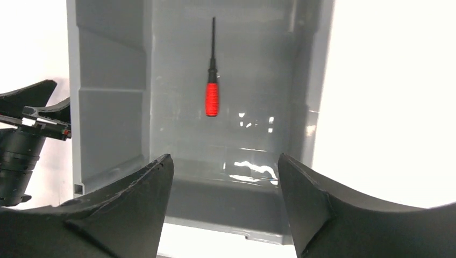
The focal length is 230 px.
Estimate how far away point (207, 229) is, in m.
0.366
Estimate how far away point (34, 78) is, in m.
0.473
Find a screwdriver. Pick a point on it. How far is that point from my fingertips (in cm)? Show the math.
Where the fingertips would meet: at (226, 159), depth ~ 14.9 cm
Screwdriver: at (213, 84), depth ~ 39.6 cm
Ahead = object depth - fingertip depth = 39.6 - 14.9 = 24.7 cm
Right of the fingertips ~ -2.5 cm
Down from the fingertips ~ -9.7 cm
Total distance = sqrt(ahead**2 + right**2 + down**2) = sqrt(24.7**2 + (-2.5)**2 + (-9.7)**2) = 26.7 cm
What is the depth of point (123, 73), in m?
0.352
